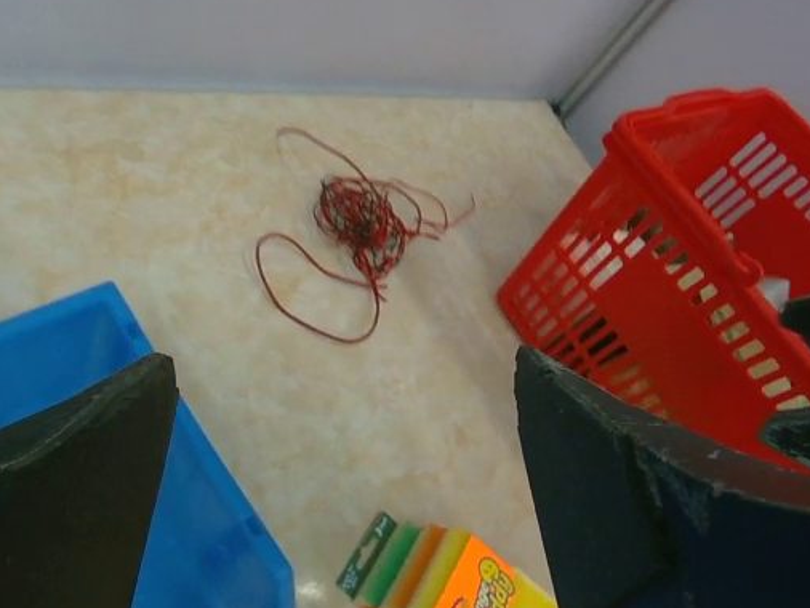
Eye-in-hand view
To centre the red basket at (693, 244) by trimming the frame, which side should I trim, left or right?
left
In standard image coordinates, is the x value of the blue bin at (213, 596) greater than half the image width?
no
